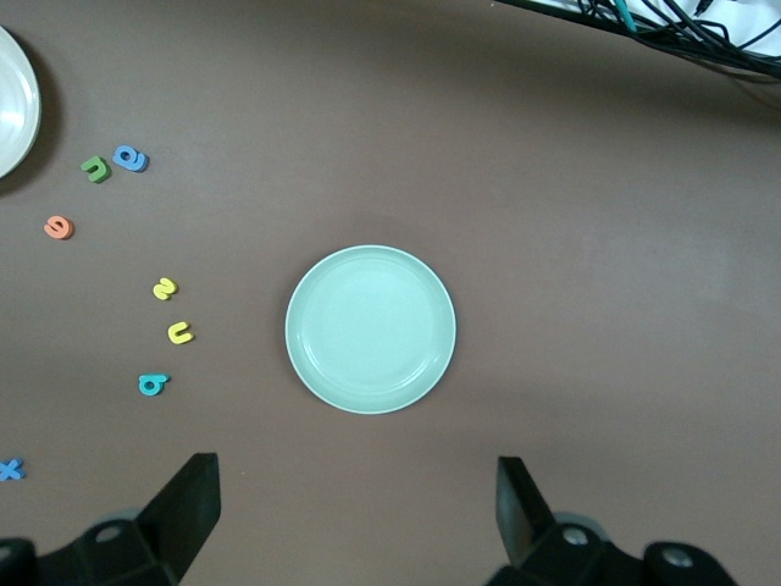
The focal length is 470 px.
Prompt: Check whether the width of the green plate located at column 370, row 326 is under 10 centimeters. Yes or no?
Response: no

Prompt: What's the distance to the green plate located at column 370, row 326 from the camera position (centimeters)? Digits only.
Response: 56.9

